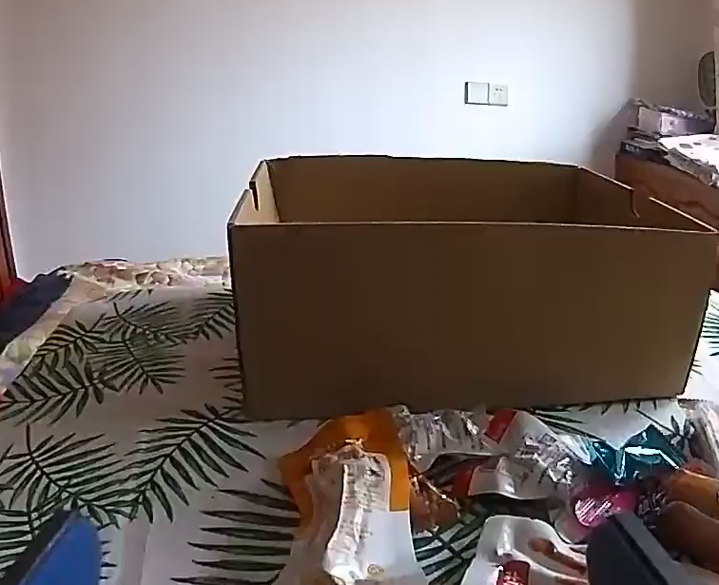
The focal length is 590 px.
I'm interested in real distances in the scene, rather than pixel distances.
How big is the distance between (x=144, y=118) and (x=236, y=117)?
13.50 inches

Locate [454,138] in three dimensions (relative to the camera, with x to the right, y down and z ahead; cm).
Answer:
(35.6, -58.5, 214.1)

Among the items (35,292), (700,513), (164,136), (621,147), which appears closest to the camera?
(700,513)

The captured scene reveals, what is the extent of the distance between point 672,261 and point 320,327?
0.710ft

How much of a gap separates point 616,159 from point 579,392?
84.99 inches

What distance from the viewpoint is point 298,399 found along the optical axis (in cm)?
33.7

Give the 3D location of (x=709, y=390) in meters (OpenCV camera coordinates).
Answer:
(0.261, 0.067, 0.375)

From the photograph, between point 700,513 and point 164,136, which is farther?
point 164,136

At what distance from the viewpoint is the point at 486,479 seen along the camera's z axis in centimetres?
27.3

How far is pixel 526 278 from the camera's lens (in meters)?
0.317

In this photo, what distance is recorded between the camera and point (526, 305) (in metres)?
0.324

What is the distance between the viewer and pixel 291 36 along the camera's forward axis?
194.5 centimetres

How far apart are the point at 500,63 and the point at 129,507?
84.20 inches

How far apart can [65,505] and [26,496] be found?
0.088ft

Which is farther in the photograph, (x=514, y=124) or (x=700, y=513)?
(x=514, y=124)

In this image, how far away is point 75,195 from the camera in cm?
204.1

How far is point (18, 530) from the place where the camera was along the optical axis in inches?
9.45

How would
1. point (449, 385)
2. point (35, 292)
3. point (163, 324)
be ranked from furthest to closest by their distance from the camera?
point (35, 292)
point (163, 324)
point (449, 385)

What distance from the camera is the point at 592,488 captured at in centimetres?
26.0

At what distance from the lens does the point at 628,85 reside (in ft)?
6.929

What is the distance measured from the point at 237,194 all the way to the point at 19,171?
34.88 inches

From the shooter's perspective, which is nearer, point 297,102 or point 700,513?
point 700,513

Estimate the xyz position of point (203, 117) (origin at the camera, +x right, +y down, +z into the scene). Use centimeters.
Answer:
(-56.1, -64.3, 200.9)
